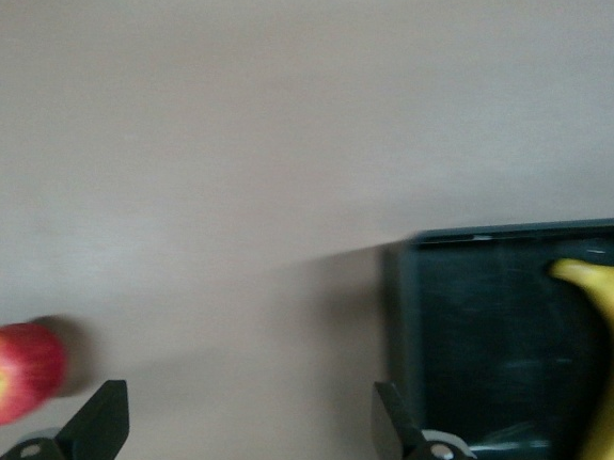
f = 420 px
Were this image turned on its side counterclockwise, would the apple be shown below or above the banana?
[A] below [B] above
A

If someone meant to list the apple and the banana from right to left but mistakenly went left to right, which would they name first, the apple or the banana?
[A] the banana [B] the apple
B

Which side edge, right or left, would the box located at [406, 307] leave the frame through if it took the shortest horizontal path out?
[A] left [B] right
B

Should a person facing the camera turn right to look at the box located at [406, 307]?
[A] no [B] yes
A

